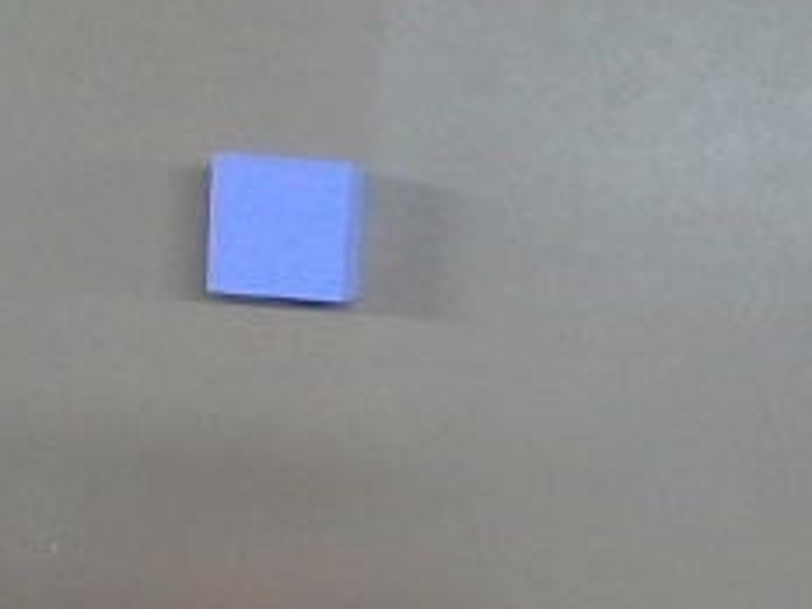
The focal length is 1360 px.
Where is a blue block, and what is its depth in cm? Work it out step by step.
Location: (285, 215)
Edge pixels: (212, 224), (359, 233)
Apparent size = √((359 − 212)² + (233 − 224)²) = 147 px
Real size ≈ 6.4 cm
Depth = focal length × real size ÷ apparent size = 1360 × 6.4 ÷ 147 = 59.2 cm
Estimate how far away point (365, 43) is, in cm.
62.6
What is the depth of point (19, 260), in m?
0.649
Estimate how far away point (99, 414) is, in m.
0.663
